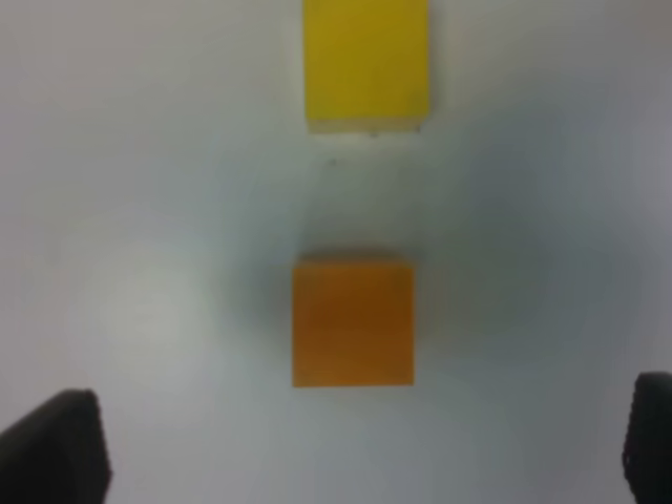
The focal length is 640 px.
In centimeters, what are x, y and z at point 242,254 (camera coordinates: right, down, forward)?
(-3.5, 0.1, 23.3)

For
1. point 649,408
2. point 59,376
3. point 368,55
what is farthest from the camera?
point 59,376

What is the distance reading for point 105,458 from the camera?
4.79 inches

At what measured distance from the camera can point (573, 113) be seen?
0.784 ft

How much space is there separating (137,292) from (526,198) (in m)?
0.146

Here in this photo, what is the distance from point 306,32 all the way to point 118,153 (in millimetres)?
84

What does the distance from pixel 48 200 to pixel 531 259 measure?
176 mm

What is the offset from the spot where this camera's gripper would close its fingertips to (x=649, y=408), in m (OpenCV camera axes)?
(0.051, -0.003, -0.009)

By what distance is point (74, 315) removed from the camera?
0.756 ft

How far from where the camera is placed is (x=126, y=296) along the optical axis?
0.231m

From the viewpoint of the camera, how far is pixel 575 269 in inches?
9.41

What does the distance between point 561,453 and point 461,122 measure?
0.128m

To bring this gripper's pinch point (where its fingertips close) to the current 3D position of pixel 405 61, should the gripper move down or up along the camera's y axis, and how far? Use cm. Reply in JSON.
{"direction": "up", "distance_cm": 8.9}

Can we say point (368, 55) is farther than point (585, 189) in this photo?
No

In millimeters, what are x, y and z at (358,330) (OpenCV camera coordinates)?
(6, 24, 198)

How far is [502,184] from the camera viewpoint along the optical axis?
0.238 metres

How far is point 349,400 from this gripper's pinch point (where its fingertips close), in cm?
11.8

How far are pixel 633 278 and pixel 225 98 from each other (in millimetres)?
165

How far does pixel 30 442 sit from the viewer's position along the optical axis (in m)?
0.096

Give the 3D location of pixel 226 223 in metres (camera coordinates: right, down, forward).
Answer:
(-0.041, -0.011, 0.233)

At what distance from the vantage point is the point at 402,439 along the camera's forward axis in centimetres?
23.7

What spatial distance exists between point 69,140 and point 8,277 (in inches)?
2.10

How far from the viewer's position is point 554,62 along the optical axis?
239 mm

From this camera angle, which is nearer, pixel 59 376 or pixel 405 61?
pixel 405 61

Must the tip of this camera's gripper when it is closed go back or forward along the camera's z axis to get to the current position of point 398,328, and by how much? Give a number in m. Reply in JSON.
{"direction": "forward", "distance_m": 0.078}

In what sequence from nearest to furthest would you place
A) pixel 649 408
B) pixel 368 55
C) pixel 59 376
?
pixel 649 408, pixel 368 55, pixel 59 376
